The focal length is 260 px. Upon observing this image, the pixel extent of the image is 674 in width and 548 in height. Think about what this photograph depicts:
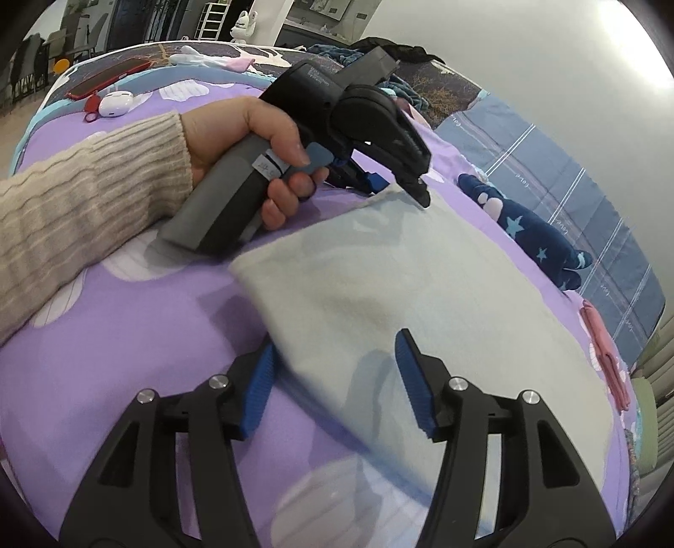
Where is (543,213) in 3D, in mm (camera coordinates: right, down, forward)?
(790, -202, 747)

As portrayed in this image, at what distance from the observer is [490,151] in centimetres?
82.1

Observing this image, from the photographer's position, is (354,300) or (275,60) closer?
(354,300)

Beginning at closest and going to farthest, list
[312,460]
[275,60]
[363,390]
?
[312,460], [363,390], [275,60]

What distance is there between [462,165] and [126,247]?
2.537 feet

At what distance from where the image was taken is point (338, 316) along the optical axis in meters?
0.126

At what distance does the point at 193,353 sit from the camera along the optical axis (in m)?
0.098

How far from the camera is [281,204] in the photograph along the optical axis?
0.146 m

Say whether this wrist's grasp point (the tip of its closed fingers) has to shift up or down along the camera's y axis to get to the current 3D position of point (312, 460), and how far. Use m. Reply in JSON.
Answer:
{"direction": "down", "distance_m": 0.043}

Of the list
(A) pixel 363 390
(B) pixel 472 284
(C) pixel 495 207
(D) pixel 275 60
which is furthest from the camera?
(D) pixel 275 60

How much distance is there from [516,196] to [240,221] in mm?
1000

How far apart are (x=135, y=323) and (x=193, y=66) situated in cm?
45.6

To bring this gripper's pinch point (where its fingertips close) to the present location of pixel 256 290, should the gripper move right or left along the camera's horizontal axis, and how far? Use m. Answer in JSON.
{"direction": "left", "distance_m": 0.038}

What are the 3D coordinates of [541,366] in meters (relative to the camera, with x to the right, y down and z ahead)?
(0.193, 0.095, 0.175)

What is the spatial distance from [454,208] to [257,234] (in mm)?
277

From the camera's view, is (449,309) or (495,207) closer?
(449,309)

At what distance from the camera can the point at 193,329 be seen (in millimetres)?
106

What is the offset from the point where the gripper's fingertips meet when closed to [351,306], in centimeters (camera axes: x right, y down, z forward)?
(0.6, -1.6, 0.2)

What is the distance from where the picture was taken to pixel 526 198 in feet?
2.524

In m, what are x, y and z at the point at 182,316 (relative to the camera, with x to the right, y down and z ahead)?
(-0.075, 0.024, 0.107)

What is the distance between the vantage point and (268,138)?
0.131 metres

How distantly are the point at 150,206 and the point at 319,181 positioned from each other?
10.8 centimetres

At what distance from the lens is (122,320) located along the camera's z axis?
0.091m

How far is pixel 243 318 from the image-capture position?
0.121 m

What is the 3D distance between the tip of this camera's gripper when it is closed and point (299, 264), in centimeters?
4.3

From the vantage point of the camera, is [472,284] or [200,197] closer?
[200,197]

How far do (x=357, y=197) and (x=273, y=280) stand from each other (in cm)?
14.3
